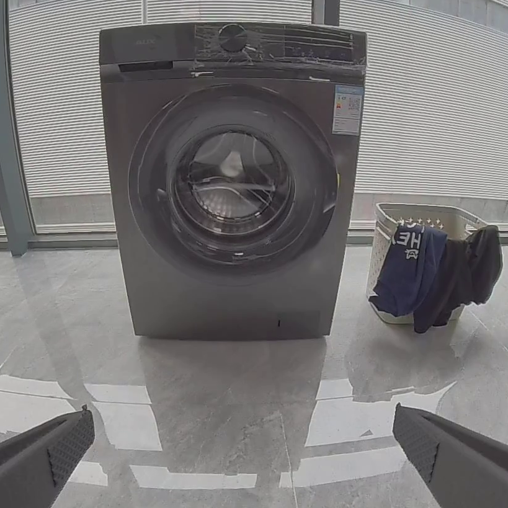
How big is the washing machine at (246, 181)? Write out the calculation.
Physical size ≈ 58.5 cm
Opposite edges: (110, 181), (355, 181)
Size in pixels = 355 - 110 = 245 px
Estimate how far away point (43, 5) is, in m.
1.101
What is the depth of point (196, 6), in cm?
116.5
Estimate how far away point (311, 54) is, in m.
0.612
